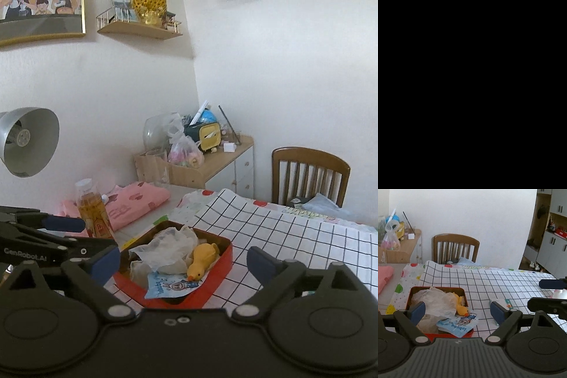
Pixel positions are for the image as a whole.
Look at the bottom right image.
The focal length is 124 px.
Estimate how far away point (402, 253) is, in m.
0.639
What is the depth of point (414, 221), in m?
1.110
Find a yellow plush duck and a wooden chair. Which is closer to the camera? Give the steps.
Yellow plush duck: pixel (462, 309), depth ~ 33.8 cm
Wooden chair: pixel (456, 248), depth ~ 127.5 cm
Depths: 33.8 < 127.5
Answer: yellow plush duck
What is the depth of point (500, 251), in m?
1.434
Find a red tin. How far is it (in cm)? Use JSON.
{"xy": [436, 289], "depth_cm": 40.1}
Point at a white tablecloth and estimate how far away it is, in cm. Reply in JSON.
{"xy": [492, 282], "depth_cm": 59.2}
